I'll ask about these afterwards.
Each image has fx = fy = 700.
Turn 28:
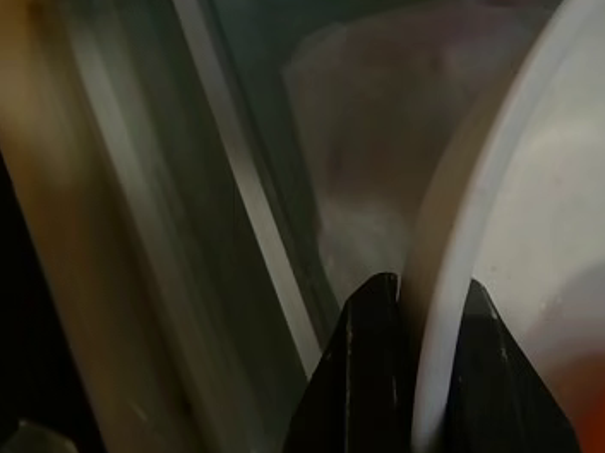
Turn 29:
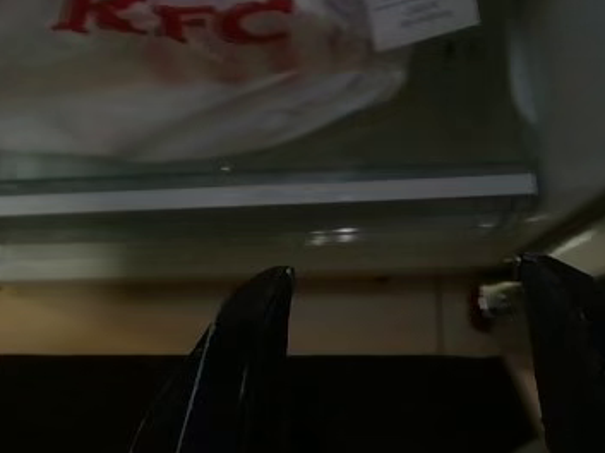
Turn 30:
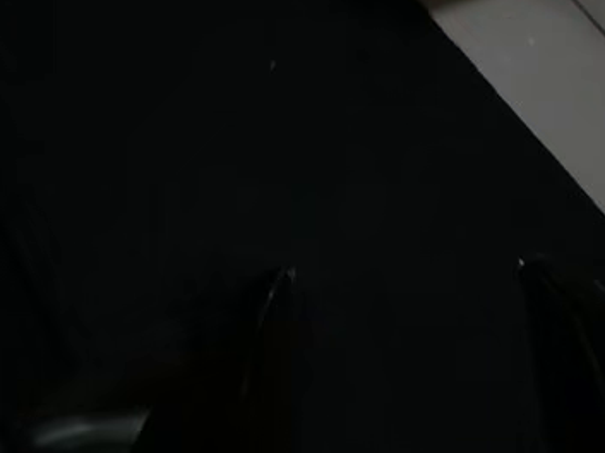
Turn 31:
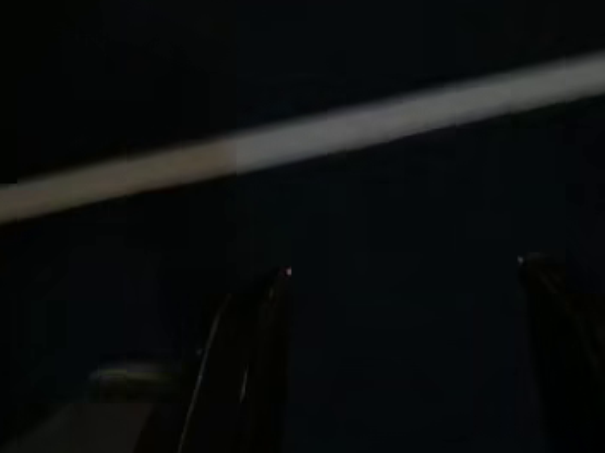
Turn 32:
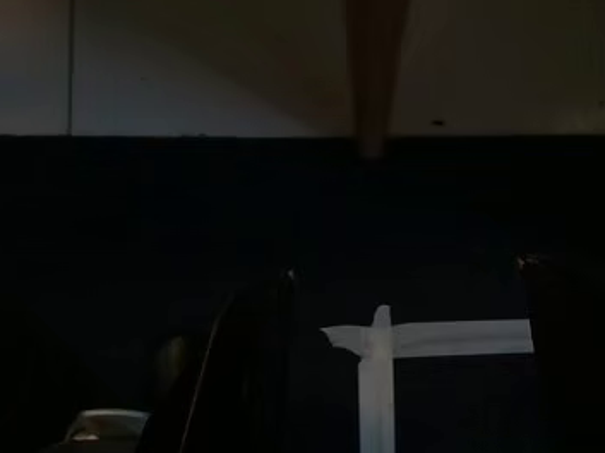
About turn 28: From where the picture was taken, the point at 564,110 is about 12.2 centimetres away.
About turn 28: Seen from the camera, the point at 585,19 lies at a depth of 7.0 centimetres.
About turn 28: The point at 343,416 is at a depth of 7.4 centimetres.
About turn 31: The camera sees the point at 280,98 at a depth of 59.9 centimetres.
